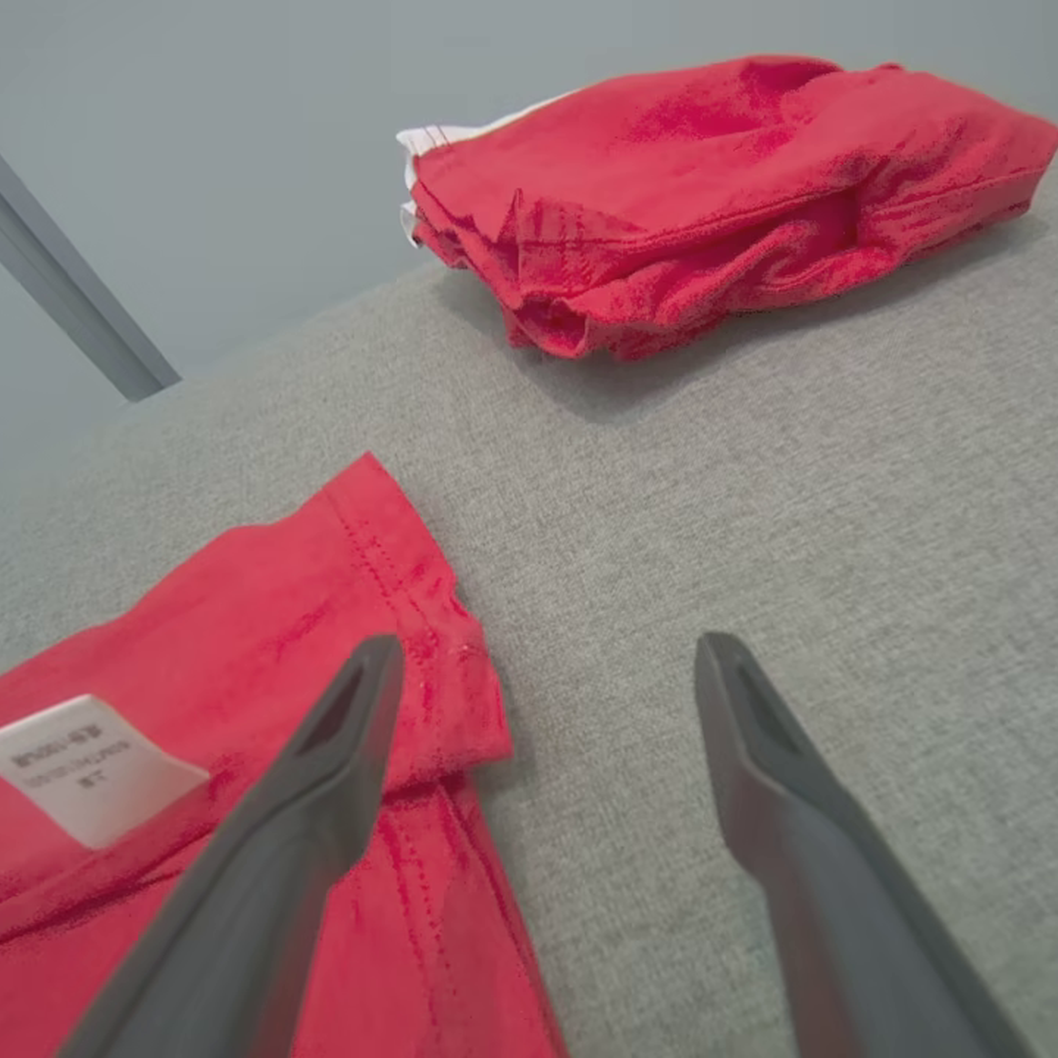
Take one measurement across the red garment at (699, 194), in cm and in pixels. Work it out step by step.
Actual size: about 14.7 cm
Opposite edges: (471, 269), (990, 99)
Size in pixels = sqrt((990 - 471)^2 + (269 - 99)^2) = 546 px
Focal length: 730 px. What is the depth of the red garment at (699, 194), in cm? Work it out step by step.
Distance from the camera = focal length * actual size / size in pixels = 730 * 14.7 / 546 = 19.7 cm
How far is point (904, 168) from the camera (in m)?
0.18
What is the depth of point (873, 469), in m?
0.16
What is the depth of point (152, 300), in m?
0.58
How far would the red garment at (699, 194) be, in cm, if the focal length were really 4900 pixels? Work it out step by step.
Distance from the camera = focal length * actual size / size in pixels = 4900 * 14.7 / 546 = 131.9 cm
